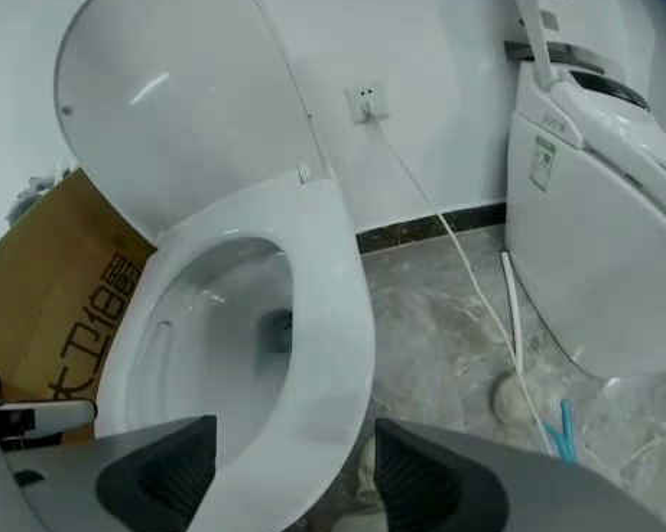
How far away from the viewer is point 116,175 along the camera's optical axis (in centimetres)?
24.8

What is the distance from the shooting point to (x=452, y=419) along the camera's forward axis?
375 mm

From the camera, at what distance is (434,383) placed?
1.441ft

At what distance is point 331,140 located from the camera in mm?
514

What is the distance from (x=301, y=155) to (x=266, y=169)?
54 mm

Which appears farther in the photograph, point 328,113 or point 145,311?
point 328,113

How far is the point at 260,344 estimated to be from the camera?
1.313ft

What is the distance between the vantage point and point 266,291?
1.309 feet

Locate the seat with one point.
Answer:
(328, 314)

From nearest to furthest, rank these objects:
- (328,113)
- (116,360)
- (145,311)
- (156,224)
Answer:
(116,360) < (145,311) < (156,224) < (328,113)

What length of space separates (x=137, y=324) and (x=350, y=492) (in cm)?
52.0

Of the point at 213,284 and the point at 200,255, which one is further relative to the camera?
the point at 213,284

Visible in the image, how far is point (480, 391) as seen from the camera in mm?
401

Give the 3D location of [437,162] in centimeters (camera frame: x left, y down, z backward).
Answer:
(-28.3, -28.2, -57.5)

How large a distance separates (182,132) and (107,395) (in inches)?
14.75

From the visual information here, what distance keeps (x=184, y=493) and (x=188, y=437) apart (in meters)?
0.023

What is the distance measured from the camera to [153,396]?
201mm

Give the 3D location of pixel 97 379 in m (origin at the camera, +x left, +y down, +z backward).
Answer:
(0.399, 0.178, -0.205)
